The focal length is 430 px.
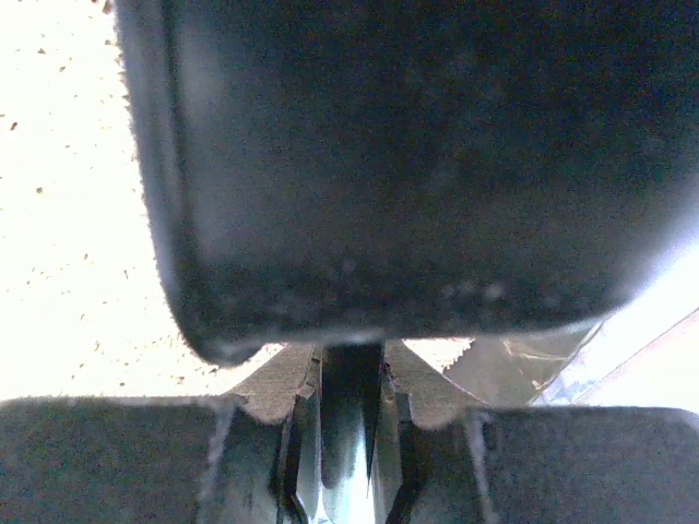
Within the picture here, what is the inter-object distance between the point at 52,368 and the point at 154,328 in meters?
0.039

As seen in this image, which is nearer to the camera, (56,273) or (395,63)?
(395,63)

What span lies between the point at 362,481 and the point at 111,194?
0.101 meters

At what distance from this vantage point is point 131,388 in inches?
6.98

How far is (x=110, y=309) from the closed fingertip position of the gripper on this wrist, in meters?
0.084

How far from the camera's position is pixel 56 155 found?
0.339 feet

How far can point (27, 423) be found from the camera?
3.2 centimetres

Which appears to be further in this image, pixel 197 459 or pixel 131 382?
pixel 131 382

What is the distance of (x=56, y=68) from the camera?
89 millimetres

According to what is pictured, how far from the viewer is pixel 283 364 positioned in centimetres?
10.0

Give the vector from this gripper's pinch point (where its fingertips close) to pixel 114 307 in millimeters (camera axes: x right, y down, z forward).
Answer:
(-82, -1, 0)

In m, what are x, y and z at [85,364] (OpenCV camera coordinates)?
(-0.103, 0.039, 0.162)

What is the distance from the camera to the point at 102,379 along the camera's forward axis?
16.9cm

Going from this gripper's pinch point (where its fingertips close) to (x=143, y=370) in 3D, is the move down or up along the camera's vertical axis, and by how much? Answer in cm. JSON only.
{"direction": "down", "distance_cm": 2.8}

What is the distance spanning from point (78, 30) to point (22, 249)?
0.066 m

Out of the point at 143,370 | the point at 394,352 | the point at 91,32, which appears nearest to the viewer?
the point at 91,32

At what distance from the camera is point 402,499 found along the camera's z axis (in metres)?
0.061

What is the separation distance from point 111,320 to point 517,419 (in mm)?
157

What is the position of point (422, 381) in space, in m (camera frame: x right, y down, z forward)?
(0.015, 0.025, 0.090)

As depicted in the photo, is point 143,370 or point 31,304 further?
point 143,370

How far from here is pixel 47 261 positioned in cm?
12.5

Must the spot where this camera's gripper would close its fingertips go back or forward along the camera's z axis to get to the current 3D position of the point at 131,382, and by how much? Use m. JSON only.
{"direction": "forward", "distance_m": 0.026}

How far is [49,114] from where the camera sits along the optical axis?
0.314 feet

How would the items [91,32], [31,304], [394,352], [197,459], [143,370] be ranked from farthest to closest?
[143,370] > [31,304] > [394,352] > [91,32] > [197,459]

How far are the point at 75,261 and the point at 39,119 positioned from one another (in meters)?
0.048

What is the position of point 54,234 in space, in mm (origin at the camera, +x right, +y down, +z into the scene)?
(-84, -8, 119)

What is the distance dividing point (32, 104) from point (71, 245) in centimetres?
4.4
